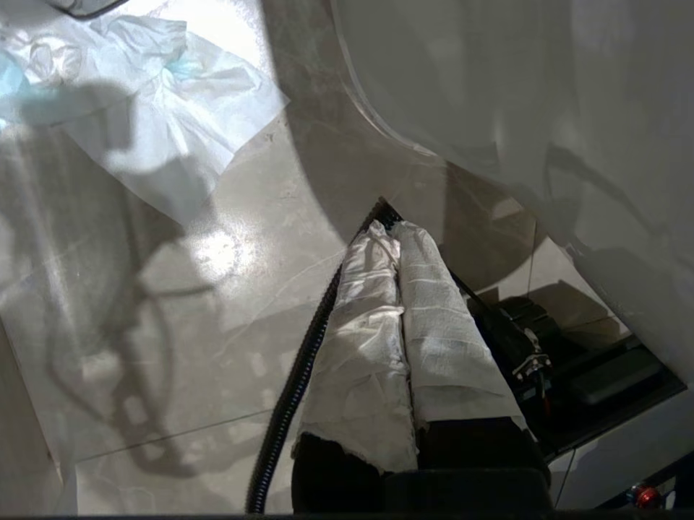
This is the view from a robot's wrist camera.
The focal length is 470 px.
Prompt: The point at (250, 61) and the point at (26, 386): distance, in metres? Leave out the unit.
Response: 0.376

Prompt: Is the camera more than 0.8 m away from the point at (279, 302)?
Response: No

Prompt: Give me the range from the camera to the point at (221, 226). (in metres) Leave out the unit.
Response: 0.463

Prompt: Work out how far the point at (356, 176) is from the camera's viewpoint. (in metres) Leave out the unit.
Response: 0.492

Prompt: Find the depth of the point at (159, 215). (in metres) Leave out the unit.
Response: 0.443

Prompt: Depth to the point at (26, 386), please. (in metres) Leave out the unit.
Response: 0.448

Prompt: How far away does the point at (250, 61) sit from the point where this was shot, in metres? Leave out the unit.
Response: 0.432

